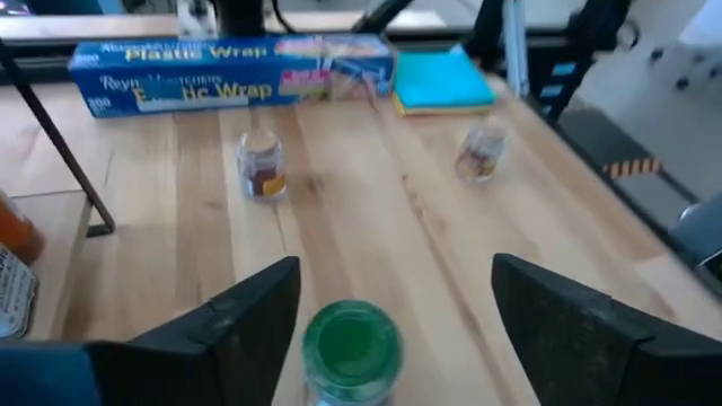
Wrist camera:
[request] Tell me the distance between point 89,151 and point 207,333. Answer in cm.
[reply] Around 39.5 centimetres, point to point.
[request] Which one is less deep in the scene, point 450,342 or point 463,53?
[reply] Pretty sure it's point 450,342.
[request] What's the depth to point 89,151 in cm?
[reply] 36.1 centimetres from the camera.
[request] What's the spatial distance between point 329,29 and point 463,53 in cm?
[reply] Just about 20.7 centimetres.
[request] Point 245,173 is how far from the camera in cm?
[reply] 31.9 centimetres or so.
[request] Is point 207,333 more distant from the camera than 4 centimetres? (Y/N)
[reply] Y
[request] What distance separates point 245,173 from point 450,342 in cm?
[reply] Around 21.9 centimetres, point to point.
